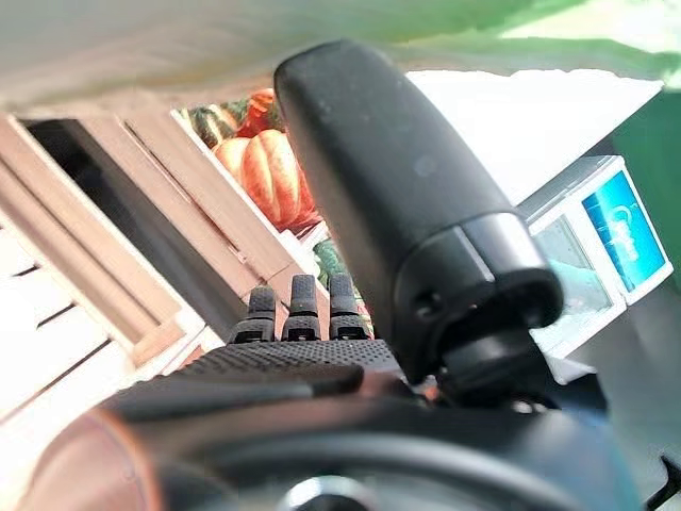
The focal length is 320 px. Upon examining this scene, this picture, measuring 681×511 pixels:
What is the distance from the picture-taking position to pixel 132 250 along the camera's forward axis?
0.475 metres

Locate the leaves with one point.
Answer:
(320, 32)

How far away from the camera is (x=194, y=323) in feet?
1.626

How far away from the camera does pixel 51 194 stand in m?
0.458
